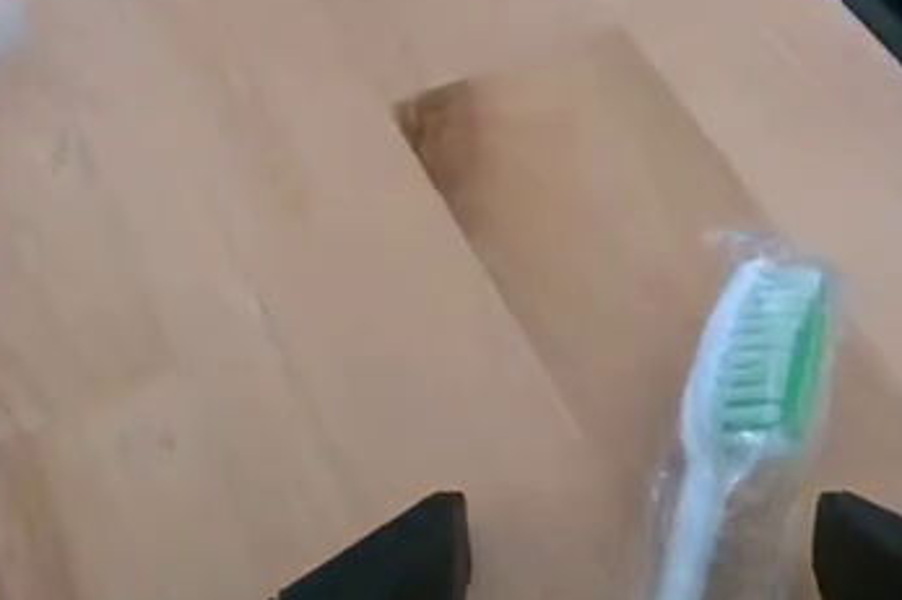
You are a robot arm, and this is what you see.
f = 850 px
the green-handled wrapped toothbrush at 721,510 left/right of gripper: right
lens-to-green-handled wrapped toothbrush at 721,510 distance (cm): 11
